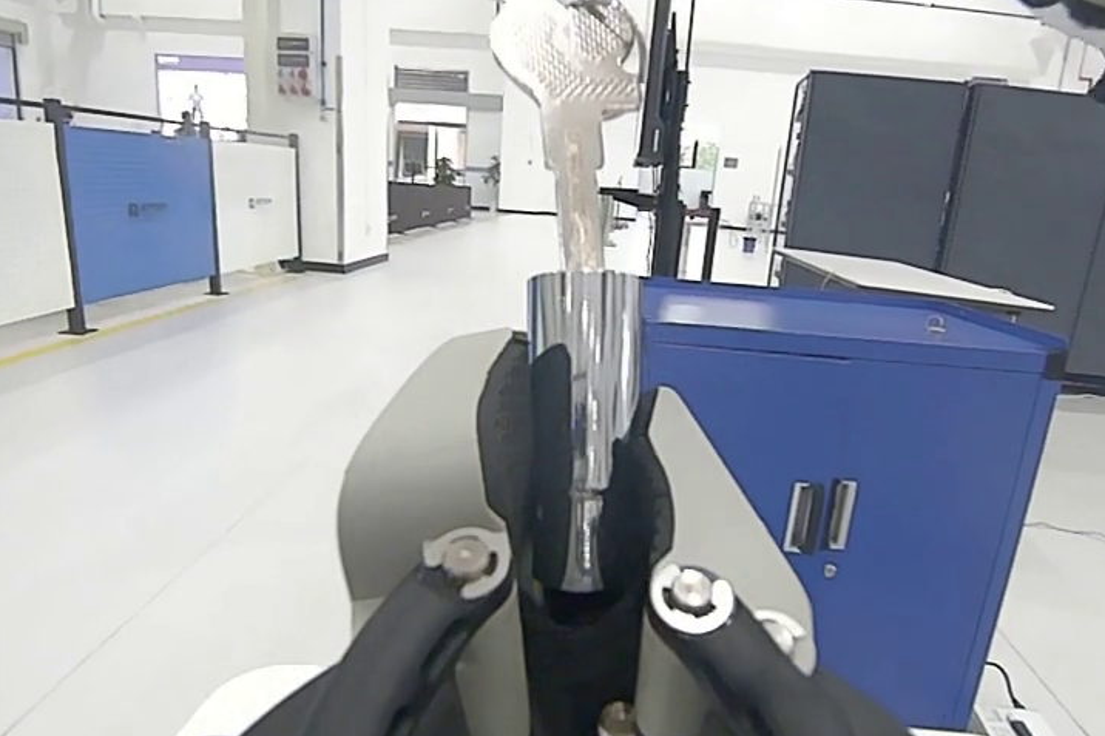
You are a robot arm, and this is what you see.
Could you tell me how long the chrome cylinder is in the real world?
about 5 centimetres

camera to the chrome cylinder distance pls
about 12 centimetres

